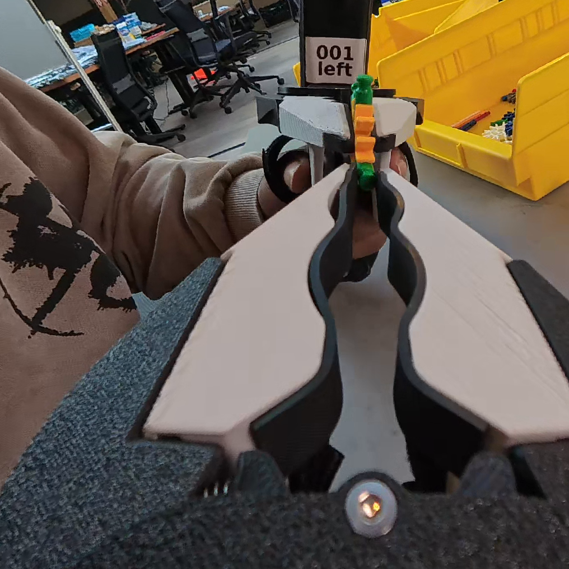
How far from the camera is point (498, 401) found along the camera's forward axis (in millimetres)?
66

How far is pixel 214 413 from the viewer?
0.073 m

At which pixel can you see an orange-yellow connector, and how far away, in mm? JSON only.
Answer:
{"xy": [364, 130], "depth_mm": 148}

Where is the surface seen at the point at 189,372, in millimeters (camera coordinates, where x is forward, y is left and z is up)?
(79, 14, -13)

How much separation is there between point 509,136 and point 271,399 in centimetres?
40.3

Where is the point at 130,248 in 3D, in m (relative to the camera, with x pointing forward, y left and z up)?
(0.442, 0.133, 0.037)

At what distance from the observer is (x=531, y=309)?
78 millimetres

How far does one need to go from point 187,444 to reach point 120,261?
402 mm

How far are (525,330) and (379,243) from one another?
21.7 centimetres

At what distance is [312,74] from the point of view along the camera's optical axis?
0.930 feet

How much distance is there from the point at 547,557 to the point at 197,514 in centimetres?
3.9

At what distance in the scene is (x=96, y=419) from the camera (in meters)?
0.075

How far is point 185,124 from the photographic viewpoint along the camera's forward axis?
178.94 inches

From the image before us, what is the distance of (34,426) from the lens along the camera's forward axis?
0.979ft

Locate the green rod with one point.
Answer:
(364, 171)

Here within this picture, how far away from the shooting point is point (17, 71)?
2.931 m
